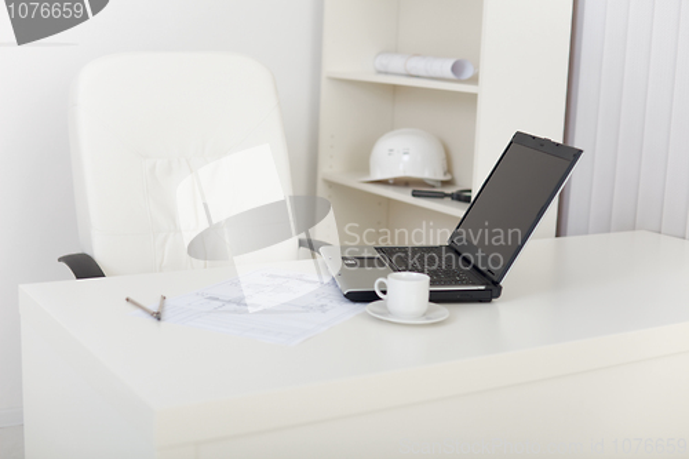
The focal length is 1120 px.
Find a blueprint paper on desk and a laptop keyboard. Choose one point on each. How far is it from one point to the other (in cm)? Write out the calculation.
Blueprint paper on desk: at (277, 299), depth ~ 204.0 cm
Laptop keyboard: at (429, 263), depth ~ 220.1 cm
Offset in the image plane ~ 29.6 cm
Depth offset = 220.1 - 204.0 = 16.1 cm
Total distance = sqrt(offset in the image plane**2 + depth offset**2) = sqrt(29.6**2 + 16.1**2) = 33.7 cm
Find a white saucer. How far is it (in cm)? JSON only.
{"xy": [422, 320], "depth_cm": 190.9}
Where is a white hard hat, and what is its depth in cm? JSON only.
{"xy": [408, 157], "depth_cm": 315.6}
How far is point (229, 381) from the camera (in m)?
1.682
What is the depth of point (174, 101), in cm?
268.4
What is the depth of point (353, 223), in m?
3.591
